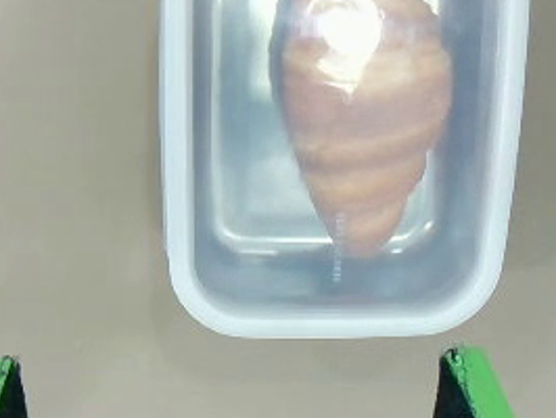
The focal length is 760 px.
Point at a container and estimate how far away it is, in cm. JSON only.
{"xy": [260, 268], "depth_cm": 35.1}
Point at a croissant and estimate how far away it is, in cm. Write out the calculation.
Pixel: (362, 70)
Opposite edges: (280, 103), (444, 48)
Span in the image = sqrt((444 - 280)^2 + (103 - 48)^2) = 173 px
Actual span: about 6.9 cm
Distance from the camera = focal length * actual span / span in the image = 760 * 6.9 / 173 = 30.3 cm
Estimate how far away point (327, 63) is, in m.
0.283
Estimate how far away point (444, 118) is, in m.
0.295
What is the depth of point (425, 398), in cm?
37.1
